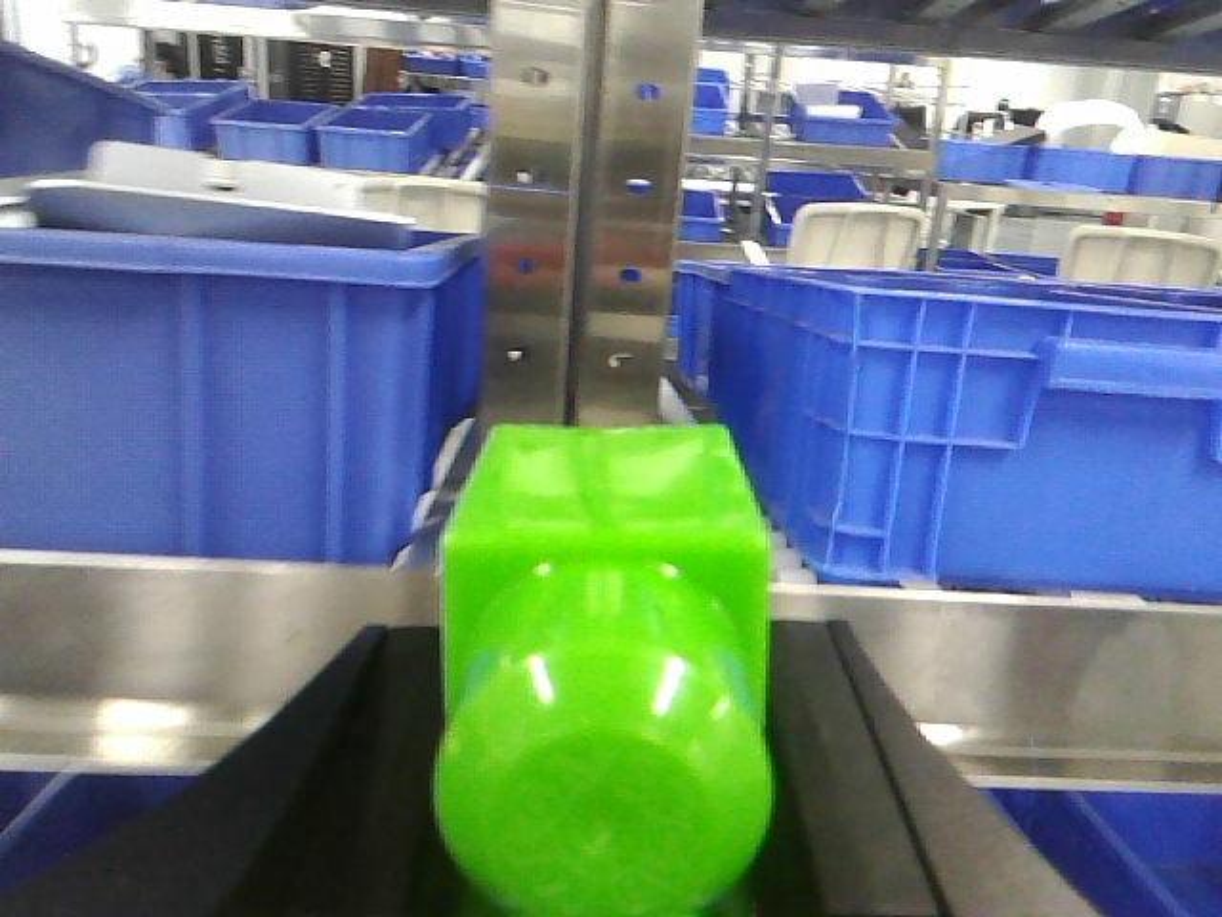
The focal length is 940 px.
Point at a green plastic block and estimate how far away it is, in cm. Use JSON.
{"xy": [604, 774], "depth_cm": 7.5}
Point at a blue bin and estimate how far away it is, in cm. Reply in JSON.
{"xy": [214, 400], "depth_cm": 42.3}
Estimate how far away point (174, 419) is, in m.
0.42
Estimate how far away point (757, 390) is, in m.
0.68
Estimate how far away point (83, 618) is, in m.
0.44
